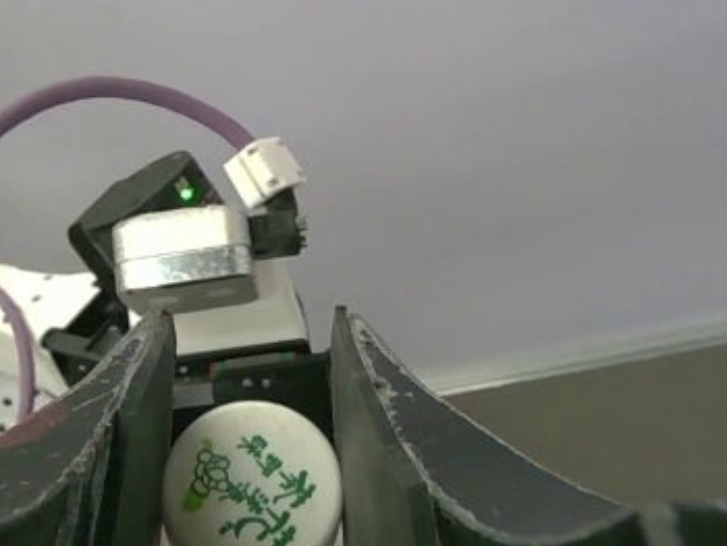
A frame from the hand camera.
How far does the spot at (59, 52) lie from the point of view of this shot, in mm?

In this image, the depth of the spot at (59, 52) is roughly 670 mm.

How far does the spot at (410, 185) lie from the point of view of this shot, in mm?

In this image, the depth of the spot at (410, 185) is roughly 768 mm.

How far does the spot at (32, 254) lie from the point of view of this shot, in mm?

In this image, the depth of the spot at (32, 254) is roughly 798 mm.

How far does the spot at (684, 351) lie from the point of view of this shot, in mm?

In this image, the depth of the spot at (684, 351) is roughly 802 mm.

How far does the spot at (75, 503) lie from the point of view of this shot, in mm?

In this image, the depth of the spot at (75, 503) is roughly 69 mm.

